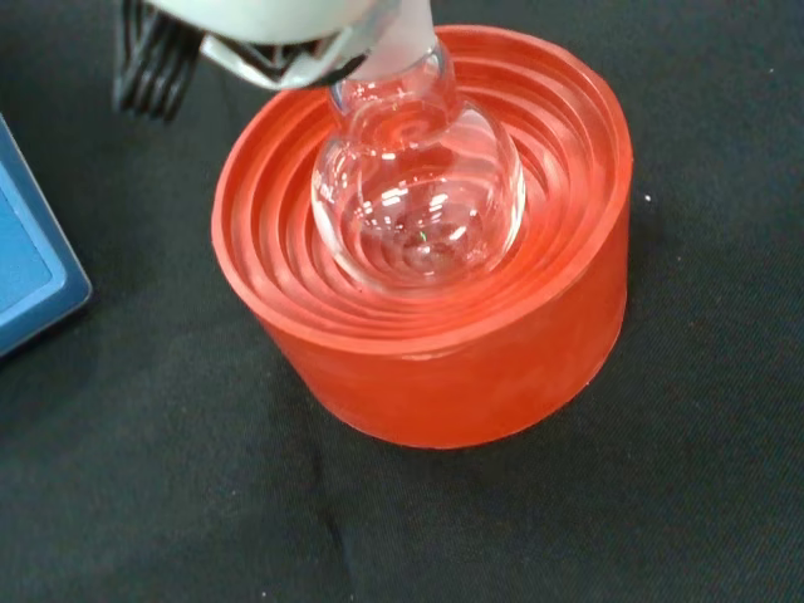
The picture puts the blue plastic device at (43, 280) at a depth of 0.213 metres.
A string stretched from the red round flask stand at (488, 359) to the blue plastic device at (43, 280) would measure 0.132 metres.
